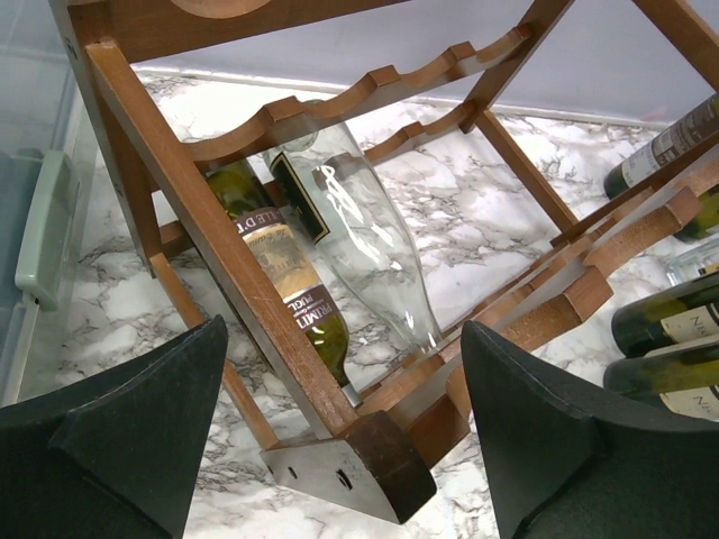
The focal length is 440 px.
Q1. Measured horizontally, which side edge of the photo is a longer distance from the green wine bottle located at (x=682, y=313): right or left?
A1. left

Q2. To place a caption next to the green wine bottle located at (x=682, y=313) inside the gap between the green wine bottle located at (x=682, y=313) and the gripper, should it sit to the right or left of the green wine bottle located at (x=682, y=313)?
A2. left

